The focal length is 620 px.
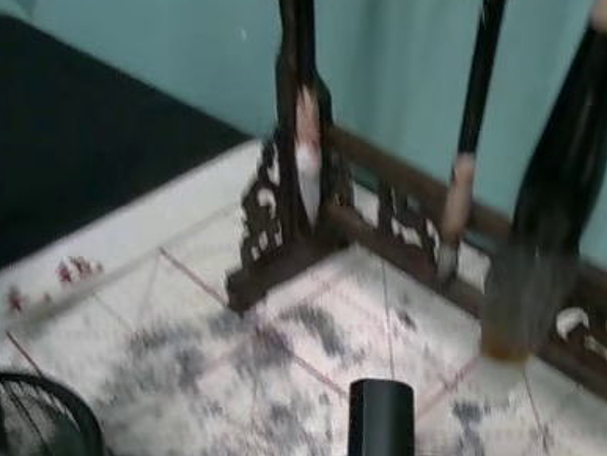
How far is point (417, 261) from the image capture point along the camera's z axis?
0.960 feet

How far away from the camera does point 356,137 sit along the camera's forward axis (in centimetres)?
29.4

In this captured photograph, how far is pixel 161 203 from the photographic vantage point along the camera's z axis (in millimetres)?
434

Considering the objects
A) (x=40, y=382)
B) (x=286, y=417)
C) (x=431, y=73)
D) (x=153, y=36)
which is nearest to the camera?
(x=40, y=382)

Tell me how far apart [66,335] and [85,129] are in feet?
0.730

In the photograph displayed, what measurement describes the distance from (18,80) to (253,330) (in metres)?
0.384

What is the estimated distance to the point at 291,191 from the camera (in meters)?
0.335

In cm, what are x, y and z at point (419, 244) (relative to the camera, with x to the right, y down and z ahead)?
(5.5, 0.8, 29.2)

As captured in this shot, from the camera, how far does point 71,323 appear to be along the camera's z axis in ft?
1.159

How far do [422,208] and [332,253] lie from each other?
0.382 ft

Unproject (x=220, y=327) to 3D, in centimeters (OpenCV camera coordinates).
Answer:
(-4.5, 5.6, 34.5)

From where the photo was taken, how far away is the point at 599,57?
0.165 m

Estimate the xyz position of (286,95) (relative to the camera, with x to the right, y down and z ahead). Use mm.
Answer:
(-7, -62, 298)

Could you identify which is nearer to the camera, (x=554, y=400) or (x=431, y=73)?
(x=554, y=400)

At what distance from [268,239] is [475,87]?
0.544ft

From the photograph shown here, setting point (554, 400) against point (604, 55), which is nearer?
point (604, 55)

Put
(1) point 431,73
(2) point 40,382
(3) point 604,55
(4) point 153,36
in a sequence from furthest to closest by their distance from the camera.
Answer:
(4) point 153,36, (1) point 431,73, (2) point 40,382, (3) point 604,55

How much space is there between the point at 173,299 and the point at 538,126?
227 mm

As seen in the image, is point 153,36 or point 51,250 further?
point 153,36

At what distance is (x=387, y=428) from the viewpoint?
0.159 meters

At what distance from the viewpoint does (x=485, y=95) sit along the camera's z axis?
21.3 cm

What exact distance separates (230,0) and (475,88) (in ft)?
0.972

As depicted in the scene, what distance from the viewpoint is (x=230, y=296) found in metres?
0.351
